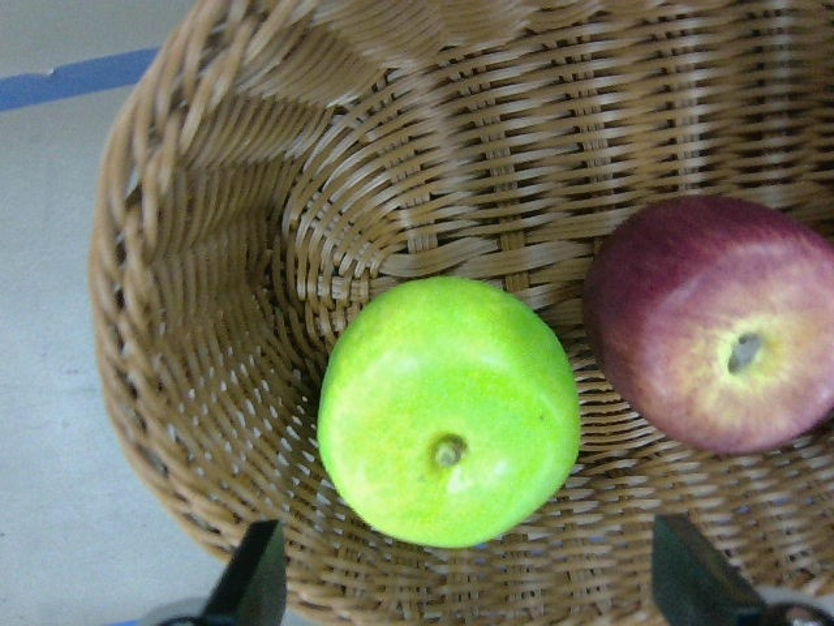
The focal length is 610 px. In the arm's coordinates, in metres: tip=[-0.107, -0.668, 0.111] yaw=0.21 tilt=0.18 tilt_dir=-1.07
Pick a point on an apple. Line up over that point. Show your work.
Apple: pixel (447, 436)
Spot straight below the gripper: (455, 485)
Offset right in the image ≈ -0.002 m
Offset up in the image ≈ 0.017 m
Image right, in the arm's axes = (cos(yaw), sin(yaw)) = (cos(0.21), sin(0.21)) = (0.978, 0.208)
Image up, in the arm's axes = (-sin(yaw), cos(yaw)) = (-0.208, 0.978)
Move = offset right × image right + offset up × image up = -0.002 × (0.978, 0.208) + 0.017 × (-0.208, 0.978) = (-0.005, 0.016) m
Goal = tip + move = (-0.107, -0.668) + (-0.005, 0.016) = (-0.112, -0.652) m
Length of the move = √((-0.005)² + 0.016²) = 0.017 m
Lined up to begin with (within 0.02 m)? 0.017 < 0.02, so yes
